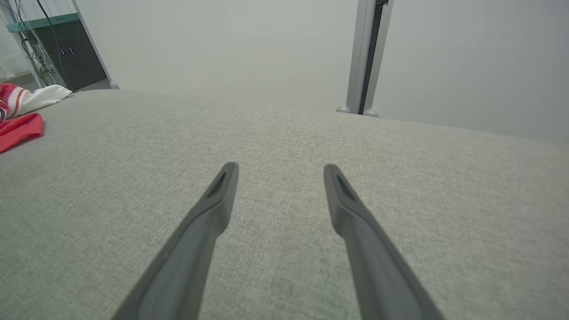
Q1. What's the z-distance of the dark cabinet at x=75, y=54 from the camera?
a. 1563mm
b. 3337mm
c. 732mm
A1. a.

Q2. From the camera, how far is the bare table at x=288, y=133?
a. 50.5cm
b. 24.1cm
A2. b.

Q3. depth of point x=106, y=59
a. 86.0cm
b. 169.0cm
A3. a.

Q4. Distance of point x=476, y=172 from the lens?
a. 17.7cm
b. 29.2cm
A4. a.

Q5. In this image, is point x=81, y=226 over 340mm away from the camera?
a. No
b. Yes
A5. a.

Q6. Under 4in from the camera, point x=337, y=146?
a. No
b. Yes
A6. a.

